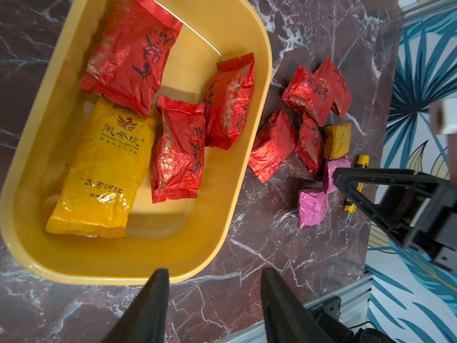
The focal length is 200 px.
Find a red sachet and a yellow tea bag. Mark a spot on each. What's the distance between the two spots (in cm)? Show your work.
Red sachet: pixel (126, 64), depth ≈ 16.4 cm
Yellow tea bag: pixel (108, 165), depth ≈ 15.8 cm
Difference in the image plane ≈ 7.7 cm
Depth difference = 16.4 − 15.8 = 0.6 cm
Distance = √(difference in the image plane² + depth difference²) = √(7.7² + 0.6²) = 7.7 cm
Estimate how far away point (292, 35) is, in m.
0.32
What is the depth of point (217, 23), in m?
0.21
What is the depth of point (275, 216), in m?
0.34
